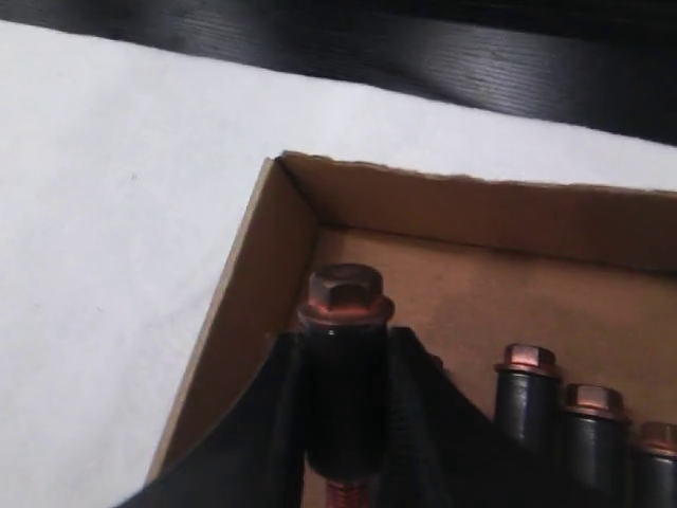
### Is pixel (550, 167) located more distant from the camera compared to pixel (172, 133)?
nope

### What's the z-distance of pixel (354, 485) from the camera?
about 0.107 m

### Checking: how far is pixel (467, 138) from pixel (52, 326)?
about 0.217 m

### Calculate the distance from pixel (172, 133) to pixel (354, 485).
about 0.232 m

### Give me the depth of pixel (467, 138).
about 0.251 m

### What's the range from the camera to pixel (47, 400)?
about 0.228 m

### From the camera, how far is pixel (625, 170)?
about 0.227 m

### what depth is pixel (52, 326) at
about 0.247 m

